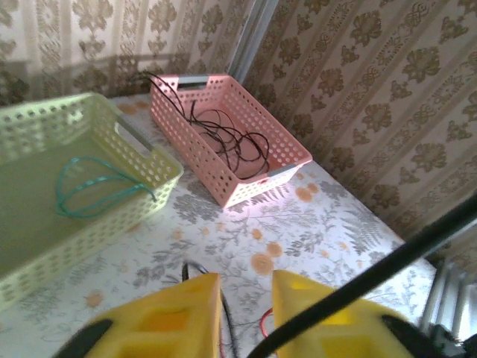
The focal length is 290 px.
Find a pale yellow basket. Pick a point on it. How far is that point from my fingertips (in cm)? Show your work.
Where the fingertips would meet: at (246, 285), depth: about 9.4 cm
Pale yellow basket: at (43, 133), depth: about 43.0 cm
Ahead = object depth - fingertip depth = 43.0 - 9.4 = 33.6 cm
Right of the fingertips: about -29.8 cm
Down from the fingertips: about -10.3 cm
Total distance = sqrt(ahead^2 + right^2 + down^2) = sqrt(33.6^2 + (-29.8)^2 + (-10.3)^2) = 46.1 cm
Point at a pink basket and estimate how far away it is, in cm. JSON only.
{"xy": [214, 91], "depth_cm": 68.2}
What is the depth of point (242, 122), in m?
0.683
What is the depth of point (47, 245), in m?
0.355
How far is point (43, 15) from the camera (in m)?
0.438
